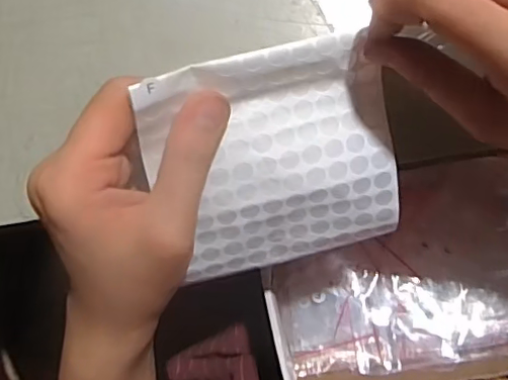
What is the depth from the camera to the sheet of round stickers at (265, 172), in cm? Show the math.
Edges: (145, 182), (390, 129)
Physical span parallel to the image plane ≈ 12.4 cm
Span in the image = √((390 - 145)² + (182 - 129)²) = 251 px
Focal length ≈ 570 px
Distance = focal length · physical span / span in the image = 570 · 12.4 / 251 = 28.2 cm
